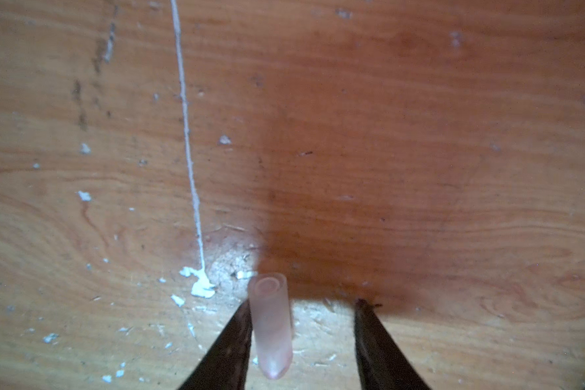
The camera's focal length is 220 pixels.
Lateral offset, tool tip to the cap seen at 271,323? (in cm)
Best guess: 1.1 cm left.

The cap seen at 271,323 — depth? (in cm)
It's about 8.2 cm away.

